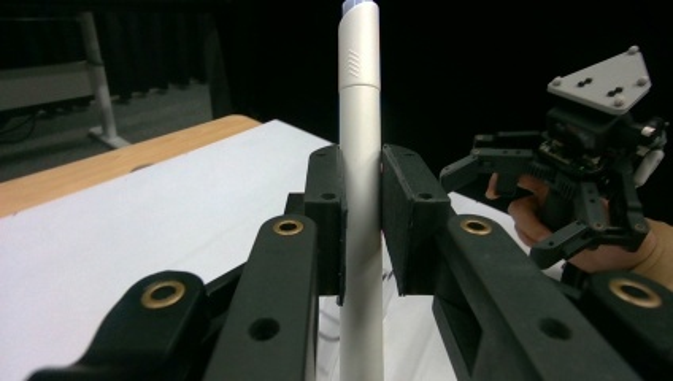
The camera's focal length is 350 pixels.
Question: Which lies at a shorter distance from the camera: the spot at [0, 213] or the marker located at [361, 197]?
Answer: marker located at [361, 197]

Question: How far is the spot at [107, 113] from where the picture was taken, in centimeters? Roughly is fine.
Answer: 161

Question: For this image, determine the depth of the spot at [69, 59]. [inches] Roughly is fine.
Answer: 59

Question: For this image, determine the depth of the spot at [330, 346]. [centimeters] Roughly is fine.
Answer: 28

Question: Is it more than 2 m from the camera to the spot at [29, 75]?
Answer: no

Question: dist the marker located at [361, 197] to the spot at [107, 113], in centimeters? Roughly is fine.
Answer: 190

